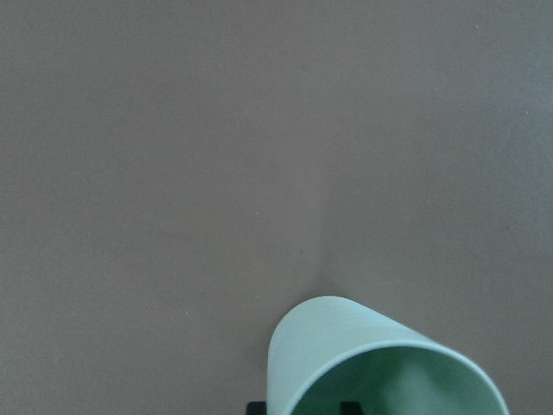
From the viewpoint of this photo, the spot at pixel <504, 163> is 204mm away.
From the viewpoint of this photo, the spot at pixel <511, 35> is 200mm away.
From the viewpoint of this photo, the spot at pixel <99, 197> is 181mm away.
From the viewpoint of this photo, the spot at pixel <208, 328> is 191mm away.
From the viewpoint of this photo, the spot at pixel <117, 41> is 177mm away.
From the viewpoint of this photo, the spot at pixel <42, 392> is 184mm away.
